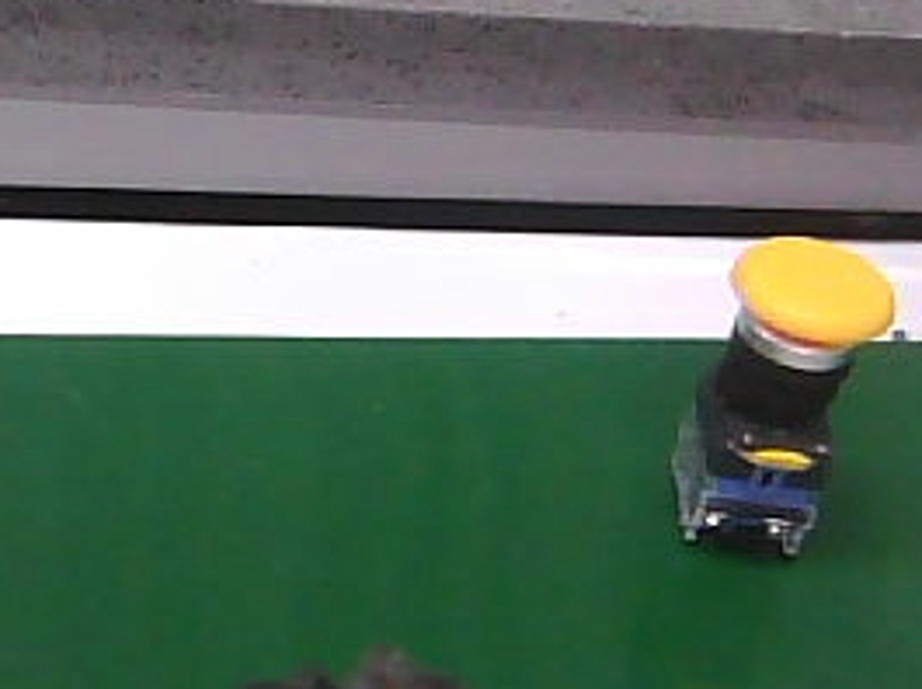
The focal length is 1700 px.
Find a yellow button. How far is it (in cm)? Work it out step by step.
Location: (805, 287)
Edges: (739, 292), (892, 292)
Span in the image = 892 - 739 = 153 px
Real span ≈ 3.6 cm
Distance = focal length × real span / span in the image = 1700 × 3.6 / 153 = 40.0 cm
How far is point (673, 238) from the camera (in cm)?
67.8
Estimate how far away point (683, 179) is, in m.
0.671
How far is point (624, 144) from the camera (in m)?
0.655
